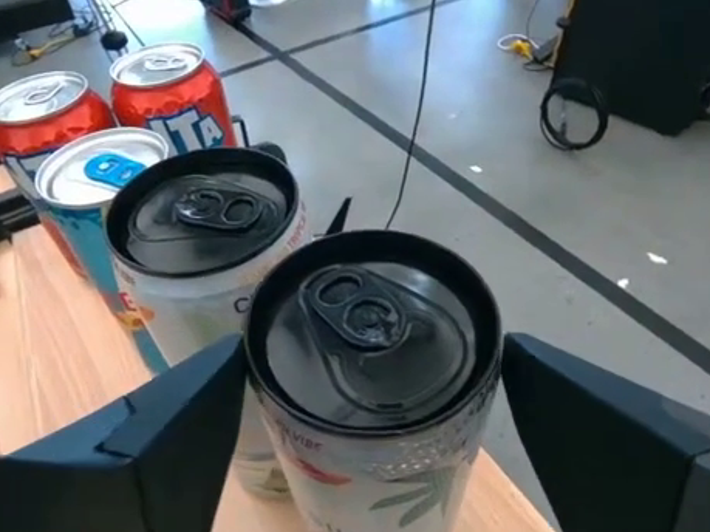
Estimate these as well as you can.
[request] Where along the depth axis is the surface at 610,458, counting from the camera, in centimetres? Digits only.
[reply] 7.3
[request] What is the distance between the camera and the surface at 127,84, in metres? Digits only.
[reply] 0.273
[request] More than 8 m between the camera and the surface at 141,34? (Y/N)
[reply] N
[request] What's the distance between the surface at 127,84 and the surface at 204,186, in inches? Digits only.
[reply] 6.6
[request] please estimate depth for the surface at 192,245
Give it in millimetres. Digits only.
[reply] 133
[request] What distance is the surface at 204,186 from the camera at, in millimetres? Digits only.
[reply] 148
